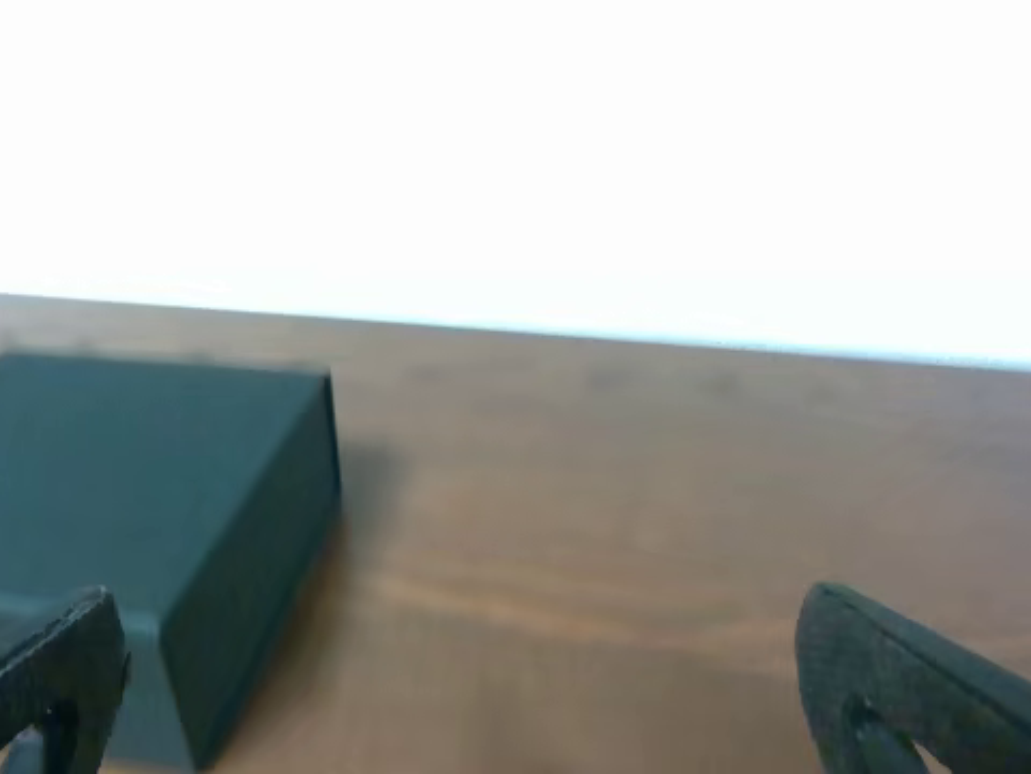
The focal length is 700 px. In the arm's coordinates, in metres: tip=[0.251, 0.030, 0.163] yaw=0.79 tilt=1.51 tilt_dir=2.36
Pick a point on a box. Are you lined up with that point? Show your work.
Box: at (80, 471)
Going straight down, the gripper lands: below the image
Error right in the image: about -0.162 m
Error up in the image: about 0.176 m
Image right, in the arm's axes = (cos(yaw), sin(yaw)) = (cos(0.79), sin(0.79)) = (0.704, 0.710)
Image up, in the arm's axes = (-sin(yaw), cos(yaw)) = (-0.710, 0.704)
Move = error right * image right + error up * image up = -0.162 * (0.704, 0.710) + 0.176 * (-0.710, 0.704) = (-0.239, 0.009) m
Goal = tip + move = (0.251, 0.030) + (-0.239, 0.009) = (0.012, 0.039) m
Length of the move = sqrt((-0.239)^2 + 0.009^2) = 0.239 m
Lined up (within 0.02 m)? 0.239 >= 0.02, so no
